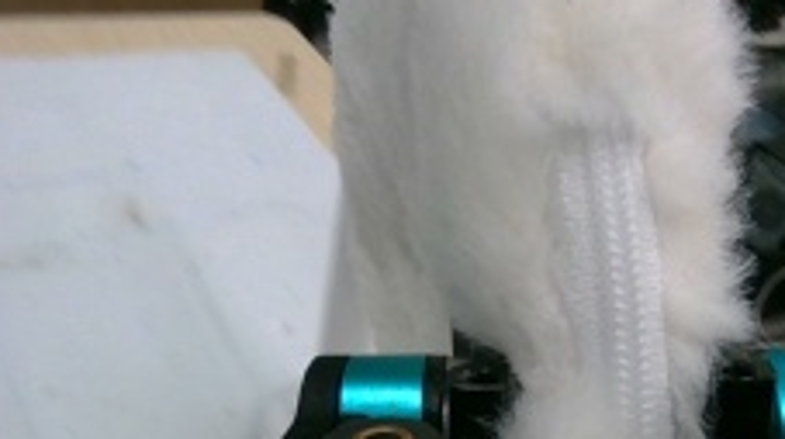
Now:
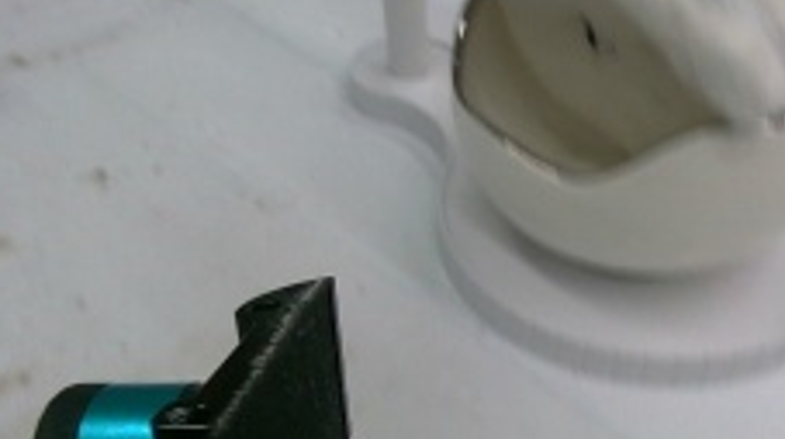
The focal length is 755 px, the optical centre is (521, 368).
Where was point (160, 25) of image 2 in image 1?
[96, 259]
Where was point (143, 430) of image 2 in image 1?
on the gripper
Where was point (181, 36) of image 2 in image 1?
[112, 282]
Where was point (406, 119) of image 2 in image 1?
out of view
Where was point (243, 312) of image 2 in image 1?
on the gripper
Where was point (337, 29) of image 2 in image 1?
[286, 321]
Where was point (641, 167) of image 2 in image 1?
out of view
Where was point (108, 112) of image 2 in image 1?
out of view
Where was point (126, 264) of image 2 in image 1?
out of view
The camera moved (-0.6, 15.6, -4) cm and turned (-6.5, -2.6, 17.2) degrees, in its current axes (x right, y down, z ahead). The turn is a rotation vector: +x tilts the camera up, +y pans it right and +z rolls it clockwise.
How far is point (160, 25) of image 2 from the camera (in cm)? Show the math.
Match in image 1: (96, 259)
Lens distortion: small
With the camera's turn undone = (96, 259) rotated by (6.5, 2.6, -17.2) degrees = (109, 300)
Disparity in y = 300 - 25 = 275 px
Pixels from centre = 300 - 368 = -68 px
Depth = (focal length * move down - pixels from centre * move ahead) / disparity = (755 * 15.6 - (-68) * (-4)) / 275 = (11778 - 272) / 275 = 11506 / 275 = 41.8 cm
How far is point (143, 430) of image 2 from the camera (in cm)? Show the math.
Match in image 1: it moves with the camera, so can't triangulate
Depth by eye ≈ 8.1 cm
